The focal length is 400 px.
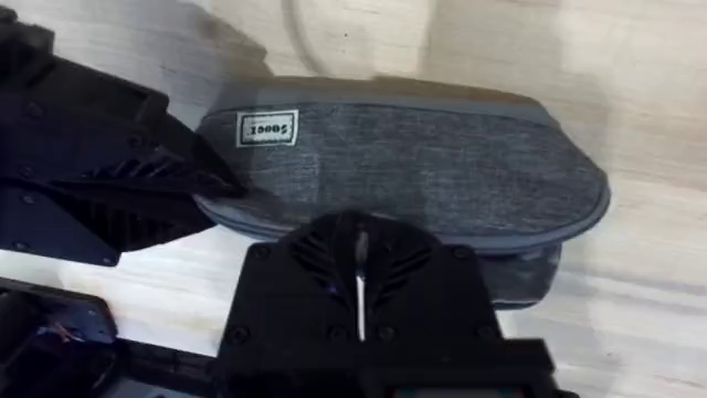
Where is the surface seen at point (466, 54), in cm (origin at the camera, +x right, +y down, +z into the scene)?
(6.2, -7.9, 23.2)

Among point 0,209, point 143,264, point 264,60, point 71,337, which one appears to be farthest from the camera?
point 71,337

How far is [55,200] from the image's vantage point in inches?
6.92

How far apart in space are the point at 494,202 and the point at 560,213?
0.033 meters

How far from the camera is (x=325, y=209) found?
0.213 metres

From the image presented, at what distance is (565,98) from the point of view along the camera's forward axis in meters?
0.238

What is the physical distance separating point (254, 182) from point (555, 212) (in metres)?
0.158

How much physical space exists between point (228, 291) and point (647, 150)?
1.166ft

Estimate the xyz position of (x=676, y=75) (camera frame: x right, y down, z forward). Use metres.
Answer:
(0.175, -0.065, 0.222)

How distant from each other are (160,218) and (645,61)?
27.0cm

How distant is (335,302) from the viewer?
0.410 feet

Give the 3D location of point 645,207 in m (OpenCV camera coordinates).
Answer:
(0.194, 0.010, 0.272)

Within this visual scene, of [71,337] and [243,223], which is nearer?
[243,223]

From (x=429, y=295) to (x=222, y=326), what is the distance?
1.179ft

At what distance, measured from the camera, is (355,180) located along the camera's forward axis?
21.5 centimetres

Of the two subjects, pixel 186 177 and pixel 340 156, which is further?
pixel 340 156

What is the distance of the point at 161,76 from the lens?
268mm

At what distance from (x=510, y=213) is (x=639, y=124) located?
11.0 centimetres

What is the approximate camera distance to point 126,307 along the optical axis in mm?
430

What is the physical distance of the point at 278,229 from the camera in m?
0.212

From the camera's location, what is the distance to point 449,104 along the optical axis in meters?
0.227

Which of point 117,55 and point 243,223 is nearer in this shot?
point 243,223

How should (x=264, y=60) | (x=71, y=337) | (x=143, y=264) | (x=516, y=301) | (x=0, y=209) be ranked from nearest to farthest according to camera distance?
(x=0, y=209), (x=516, y=301), (x=264, y=60), (x=143, y=264), (x=71, y=337)
